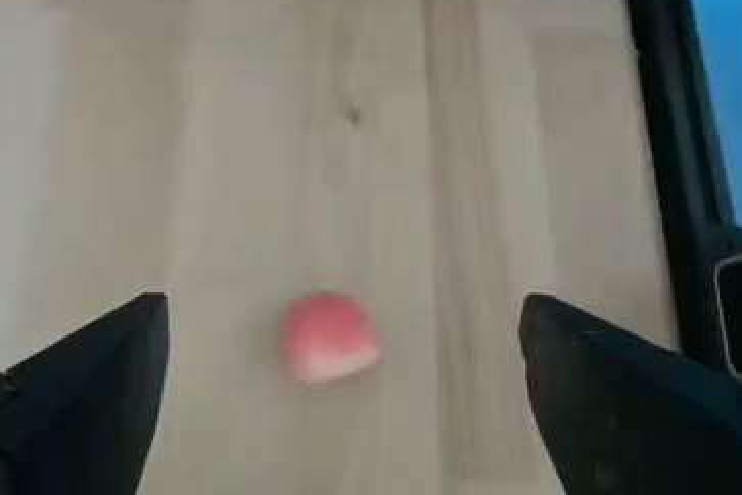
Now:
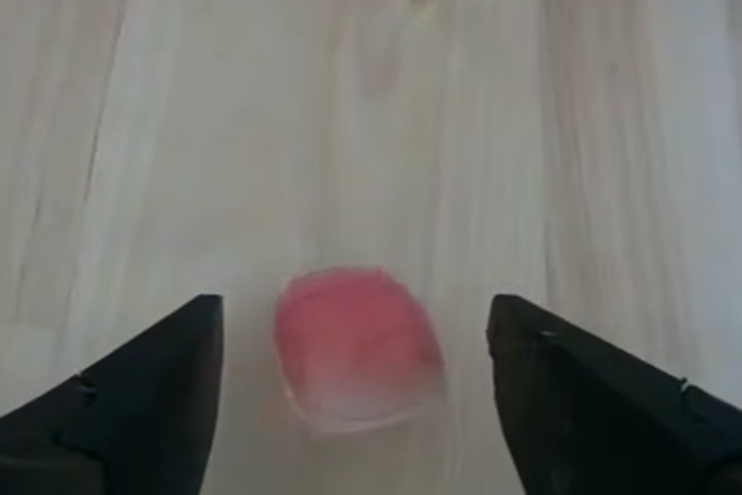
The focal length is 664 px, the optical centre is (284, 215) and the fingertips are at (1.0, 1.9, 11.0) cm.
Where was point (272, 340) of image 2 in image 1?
[278, 336]
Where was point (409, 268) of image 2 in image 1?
[357, 289]
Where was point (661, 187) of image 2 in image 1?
[503, 234]
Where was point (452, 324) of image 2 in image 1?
[383, 321]
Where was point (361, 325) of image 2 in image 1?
[330, 324]
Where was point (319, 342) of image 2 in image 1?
[307, 335]
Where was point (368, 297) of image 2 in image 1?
[335, 307]
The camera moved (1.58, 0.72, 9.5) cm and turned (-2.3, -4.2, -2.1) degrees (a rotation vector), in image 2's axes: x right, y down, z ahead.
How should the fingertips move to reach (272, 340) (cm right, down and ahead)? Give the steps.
In image 1: (278, 336)
Lens distortion: small
Without the rotation = (278, 336) rotated by (2.3, 4.2, 2.1) degrees = (323, 309)
Parallax in x = 323 - 272 = 51 px
Pixels from centre = 323 - 284 = 39 px
Depth = (focal length * move right - pixels from centre * move ahead) / parallax = (664 * 1.58 - 39 * 9.5) / 51 = (1049.12 - 370.5) / 51 = 678.62 / 51 = 13.3 cm
Right of the camera = (x - centre x) * depth / focal length = (272 - 284) * 13.3 / 664 = -0.2 cm
Down from the camera = (y - centre y) * depth / focal length = (340 - 215) * 13.3 / 664 = 2.5 cm
Offset = (right, down, depth) - fingertips = (-0.2, 2.5, 13.3) - (1.0, 1.9, 11.0) = (-1.2, 0.6, 2.3) cm
Would closing now pinch that exact spot? no
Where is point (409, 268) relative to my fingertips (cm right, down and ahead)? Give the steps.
In image 1: (357, 289)
Lens distortion: small
Without the rotation = (357, 289) rotated by (2.3, 4.2, 2.1) degrees = (404, 266)
Parallax in x = 404 - 409 = -5 px, too small to triangulate
Depth by eye ~ 13.5 cm
Right of the camera = (x - centre x) * depth / focal length = (409 - 284) * 13.5 / 664 = 2.5 cm
Down from the camera = (y - centre y) * depth / focal length = (268 - 215) * 13.5 / 664 = 1.1 cm
Offset = (right, down, depth) - fingertips = (2.5, 1.1, 13.5) - (1.0, 1.9, 11.0) = (1.5, -0.8, 2.5) cm
Would closing now pinch that exact spot? no
